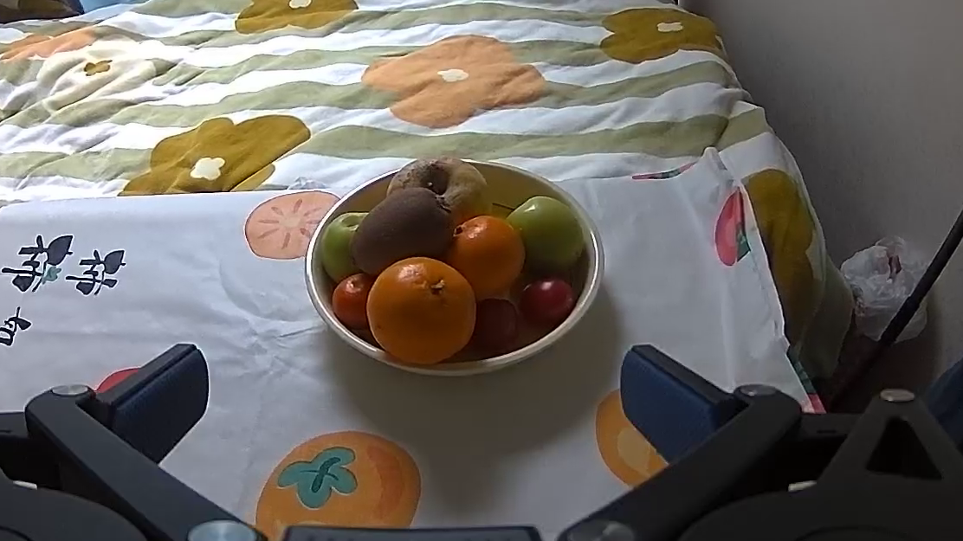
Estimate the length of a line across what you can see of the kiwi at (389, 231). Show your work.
Physical size ≈ 6.2 cm
Endpoints: (352, 243), (448, 214)
Size in the image = √((448 - 352)² + (243 - 214)²) = 100 px
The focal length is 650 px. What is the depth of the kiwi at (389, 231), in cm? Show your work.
Distance = focal length · physical size / size in the image = 650 · 6.2 / 100 = 40.3 cm
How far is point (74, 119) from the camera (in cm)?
107.8
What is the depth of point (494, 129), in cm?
92.8
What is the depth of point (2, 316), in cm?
45.8
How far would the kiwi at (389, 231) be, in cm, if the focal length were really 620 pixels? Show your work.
Distance = focal length · physical size / size in the image = 620 · 6.2 / 100 = 38.4 cm
